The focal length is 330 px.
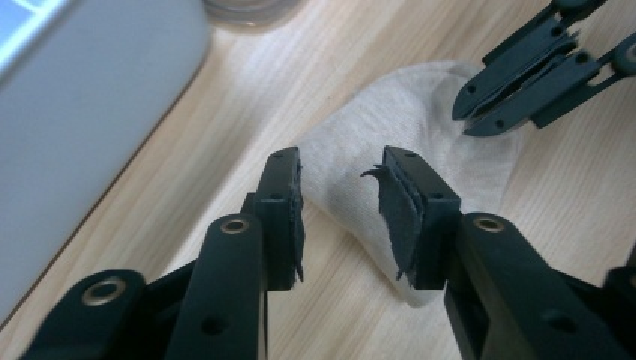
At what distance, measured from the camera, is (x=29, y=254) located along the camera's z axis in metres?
0.13

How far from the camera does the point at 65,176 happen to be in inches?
4.79

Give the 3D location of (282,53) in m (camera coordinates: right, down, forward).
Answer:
(-0.019, -0.067, 0.172)

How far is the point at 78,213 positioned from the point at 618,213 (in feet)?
0.82

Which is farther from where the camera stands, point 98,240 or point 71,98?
point 98,240

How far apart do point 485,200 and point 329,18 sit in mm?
123

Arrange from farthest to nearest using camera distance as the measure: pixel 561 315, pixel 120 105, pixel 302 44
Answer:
pixel 302 44 > pixel 120 105 > pixel 561 315

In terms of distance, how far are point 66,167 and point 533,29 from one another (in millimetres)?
166

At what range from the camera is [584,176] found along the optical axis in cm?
15.9

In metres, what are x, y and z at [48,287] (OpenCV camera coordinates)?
(-0.122, 0.049, 0.146)

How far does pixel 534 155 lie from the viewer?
0.529 ft

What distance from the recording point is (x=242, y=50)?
0.565 ft

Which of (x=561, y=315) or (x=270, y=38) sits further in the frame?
(x=270, y=38)

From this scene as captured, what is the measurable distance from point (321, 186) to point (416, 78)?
0.216 feet

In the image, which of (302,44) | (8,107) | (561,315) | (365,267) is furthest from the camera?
(302,44)

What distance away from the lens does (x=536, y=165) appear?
16.0cm

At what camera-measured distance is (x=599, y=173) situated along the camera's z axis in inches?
6.28

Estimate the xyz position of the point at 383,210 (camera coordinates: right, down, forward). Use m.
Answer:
(0.021, 0.010, 0.107)

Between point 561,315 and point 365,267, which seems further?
point 365,267

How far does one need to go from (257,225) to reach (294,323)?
0.289 feet

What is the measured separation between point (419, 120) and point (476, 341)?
84 millimetres

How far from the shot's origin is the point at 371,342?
14.3 centimetres

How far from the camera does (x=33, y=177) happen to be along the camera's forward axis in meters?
0.11
